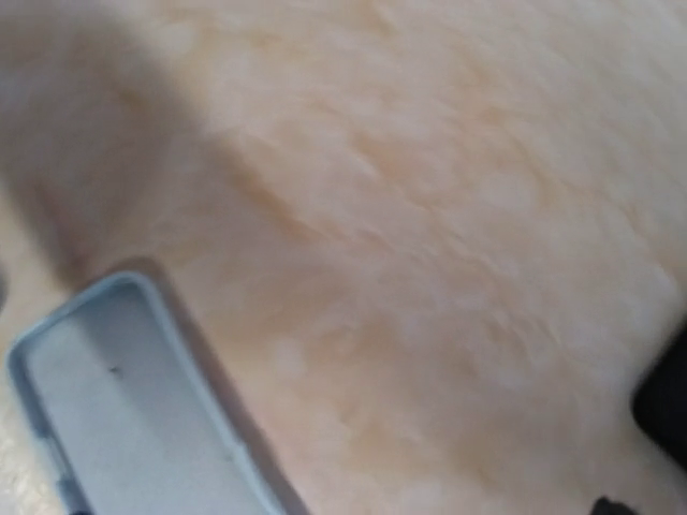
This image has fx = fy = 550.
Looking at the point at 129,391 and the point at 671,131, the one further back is the point at 671,131.
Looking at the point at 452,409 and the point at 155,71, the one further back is the point at 155,71.
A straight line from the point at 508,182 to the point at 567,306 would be 6.2 centimetres long.
